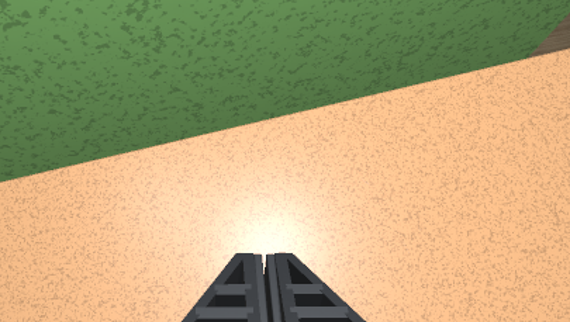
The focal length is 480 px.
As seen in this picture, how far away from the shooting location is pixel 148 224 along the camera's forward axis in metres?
0.417

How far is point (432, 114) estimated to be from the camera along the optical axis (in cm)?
49.4

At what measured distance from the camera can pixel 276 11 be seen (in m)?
0.677

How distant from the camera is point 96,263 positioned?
15.64 inches

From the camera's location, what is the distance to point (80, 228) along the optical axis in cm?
40.9

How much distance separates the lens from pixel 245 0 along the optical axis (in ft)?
2.091

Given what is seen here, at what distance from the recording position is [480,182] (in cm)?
46.9
